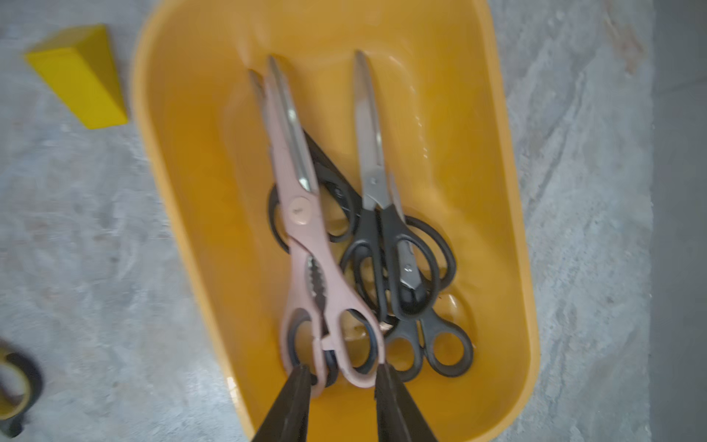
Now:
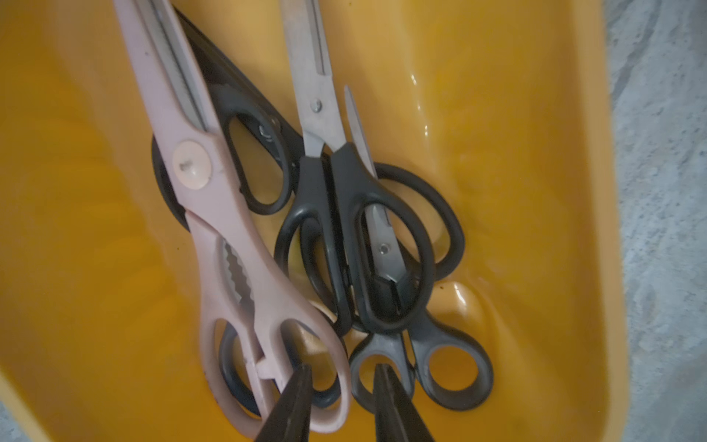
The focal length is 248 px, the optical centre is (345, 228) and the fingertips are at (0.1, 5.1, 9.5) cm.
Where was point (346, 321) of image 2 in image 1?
[383, 313]
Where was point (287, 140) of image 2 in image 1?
[354, 198]
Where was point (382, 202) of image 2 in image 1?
[409, 240]
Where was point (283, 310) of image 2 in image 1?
[347, 303]
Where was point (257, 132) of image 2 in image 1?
[333, 191]
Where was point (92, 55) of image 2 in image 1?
[238, 138]
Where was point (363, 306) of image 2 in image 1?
[395, 304]
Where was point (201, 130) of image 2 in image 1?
[309, 192]
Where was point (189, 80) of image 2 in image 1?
[308, 164]
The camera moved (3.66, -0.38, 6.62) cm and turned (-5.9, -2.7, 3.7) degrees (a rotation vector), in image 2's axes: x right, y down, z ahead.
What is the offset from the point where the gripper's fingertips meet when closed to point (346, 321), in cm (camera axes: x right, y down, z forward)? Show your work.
In image 1: (383, 313)
Lens distortion: small
Without the rotation = (383, 313) rotated by (5.9, 2.7, -3.7) degrees = (398, 283)
Shift in x = 398 - 346 = 52 px
Pixels from centre = 398 - 345 = 53 px
Depth = (focal length * move right - pixels from centre * move ahead) / shift = (248 * 3.66 - 53 * 6.62) / 52 = (907.68 - 350.86) / 52 = 556.82 / 52 = 10.7 cm
Right of the camera: about 0.1 cm
Down from the camera: about 3.7 cm
Offset = (right, down, depth) - fingertips = (0.1, 3.7, 10.7) - (0.1, 5.1, 9.5) = (0.0, -1.4, 1.2) cm
Would closing now pinch that exact spot? no
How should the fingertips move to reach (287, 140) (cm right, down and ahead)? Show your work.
In image 1: (354, 198)
Lens distortion: small
Without the rotation = (354, 198) rotated by (5.9, 2.7, -3.7) degrees = (363, 171)
Shift in x = 363 - 287 = 76 px
Pixels from centre = 363 - 345 = 18 px
Depth = (focal length * move right - pixels from centre * move ahead) / shift = (248 * 3.66 - 18 * 6.62) / 76 = (907.68 - 119.16) / 76 = 788.52 / 76 = 10.4 cm
Right of the camera: about -2.4 cm
Down from the camera: about -3.5 cm
Offset = (right, down, depth) - fingertips = (-2.4, -3.5, 10.4) - (0.1, 5.1, 9.5) = (-2.5, -8.6, 0.9) cm
Would closing now pinch that exact spot? no
